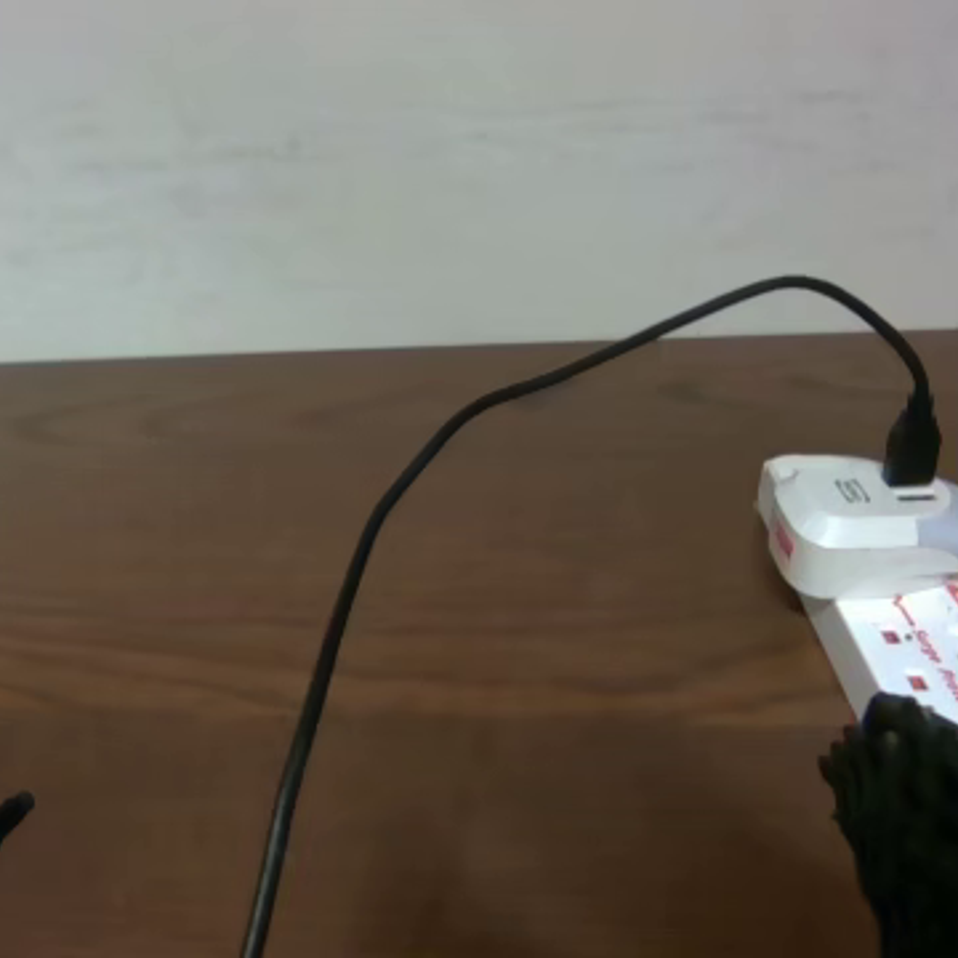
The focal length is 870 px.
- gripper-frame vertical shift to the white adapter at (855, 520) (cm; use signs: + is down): 7.4
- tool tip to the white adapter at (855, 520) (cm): 27.6
